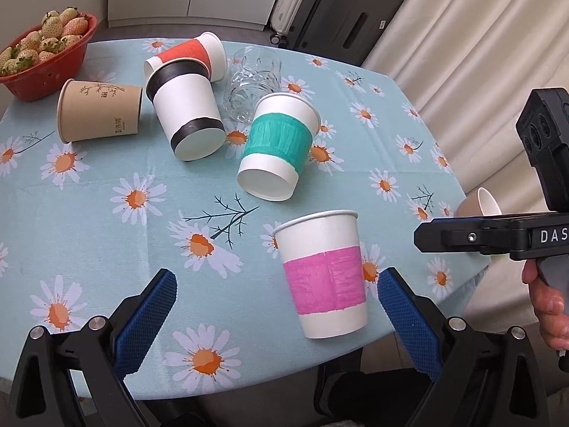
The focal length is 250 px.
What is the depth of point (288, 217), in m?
0.253
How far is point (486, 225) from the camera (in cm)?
10.6
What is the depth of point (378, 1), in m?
0.814
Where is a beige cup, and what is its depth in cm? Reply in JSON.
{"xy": [93, 109], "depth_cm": 17.8}
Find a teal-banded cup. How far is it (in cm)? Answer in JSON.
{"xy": [285, 126], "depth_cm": 22.4}
